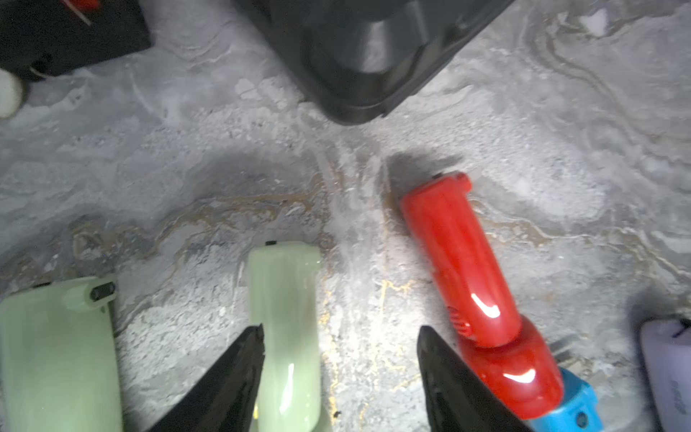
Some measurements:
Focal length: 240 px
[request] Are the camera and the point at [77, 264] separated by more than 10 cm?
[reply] yes
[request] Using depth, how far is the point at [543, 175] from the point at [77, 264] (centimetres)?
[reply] around 30.0 cm
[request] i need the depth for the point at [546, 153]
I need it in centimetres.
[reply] around 16.8 cm
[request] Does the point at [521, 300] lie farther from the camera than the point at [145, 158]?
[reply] yes
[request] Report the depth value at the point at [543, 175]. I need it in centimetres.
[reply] around 16.8 cm
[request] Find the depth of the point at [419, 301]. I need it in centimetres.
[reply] around 15.9 cm
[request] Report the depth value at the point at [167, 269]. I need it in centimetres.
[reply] around 14.5 cm
